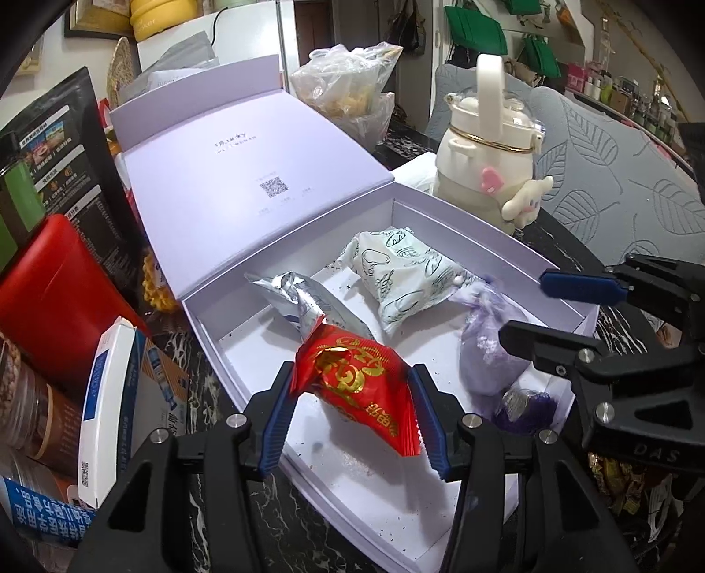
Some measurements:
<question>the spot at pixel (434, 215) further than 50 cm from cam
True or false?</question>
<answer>false</answer>
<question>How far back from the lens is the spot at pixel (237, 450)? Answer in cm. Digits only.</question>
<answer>6.4</answer>
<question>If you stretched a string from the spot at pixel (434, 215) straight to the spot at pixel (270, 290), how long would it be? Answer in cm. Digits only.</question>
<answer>16.3</answer>
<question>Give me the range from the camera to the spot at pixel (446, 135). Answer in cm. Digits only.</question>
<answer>20.2</answer>
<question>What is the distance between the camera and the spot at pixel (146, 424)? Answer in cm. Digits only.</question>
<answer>11.2</answer>
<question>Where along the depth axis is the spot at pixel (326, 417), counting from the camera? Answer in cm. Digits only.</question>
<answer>16.3</answer>
